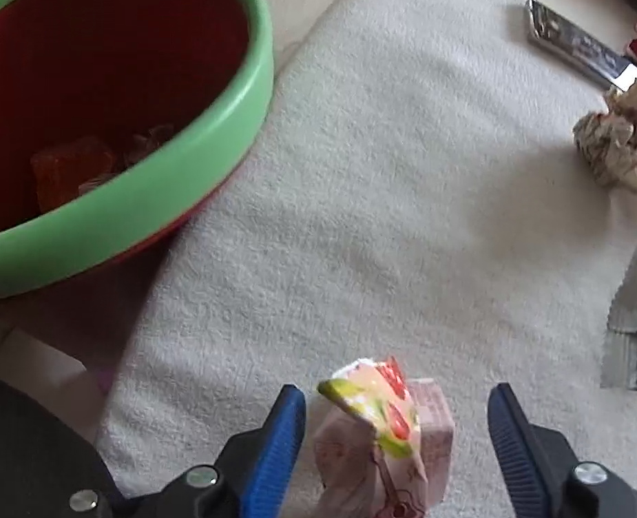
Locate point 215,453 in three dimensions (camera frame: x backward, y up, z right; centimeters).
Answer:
(-14.2, -7.0, -4.0)

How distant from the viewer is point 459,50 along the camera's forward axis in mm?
254

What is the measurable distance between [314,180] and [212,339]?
8.4cm

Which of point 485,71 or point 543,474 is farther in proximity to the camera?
point 485,71

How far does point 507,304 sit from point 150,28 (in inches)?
11.61

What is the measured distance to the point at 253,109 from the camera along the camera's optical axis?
176 mm

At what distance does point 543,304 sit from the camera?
0.190 m

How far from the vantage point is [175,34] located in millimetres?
258

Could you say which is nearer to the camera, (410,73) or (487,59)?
(410,73)

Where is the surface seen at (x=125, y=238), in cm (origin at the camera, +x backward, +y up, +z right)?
(-14.0, 0.8, -6.9)

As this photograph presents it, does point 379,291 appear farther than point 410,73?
No

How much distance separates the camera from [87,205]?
125mm

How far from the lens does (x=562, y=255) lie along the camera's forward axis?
0.204 meters

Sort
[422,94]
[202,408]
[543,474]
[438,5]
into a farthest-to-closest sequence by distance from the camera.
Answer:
[438,5] > [422,94] > [202,408] > [543,474]

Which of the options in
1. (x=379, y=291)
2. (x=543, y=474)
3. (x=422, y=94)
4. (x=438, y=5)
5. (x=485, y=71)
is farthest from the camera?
(x=438, y=5)

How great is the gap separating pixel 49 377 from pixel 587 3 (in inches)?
90.07

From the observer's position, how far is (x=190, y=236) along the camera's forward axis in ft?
0.563

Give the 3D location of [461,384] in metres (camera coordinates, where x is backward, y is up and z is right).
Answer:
(-0.167, -0.053, 0.060)

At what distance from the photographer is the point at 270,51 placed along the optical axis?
18.7 centimetres

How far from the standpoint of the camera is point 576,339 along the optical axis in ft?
0.608

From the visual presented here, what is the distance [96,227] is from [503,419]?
137 mm

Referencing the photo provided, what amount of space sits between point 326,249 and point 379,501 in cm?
10.6

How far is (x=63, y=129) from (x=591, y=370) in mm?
412
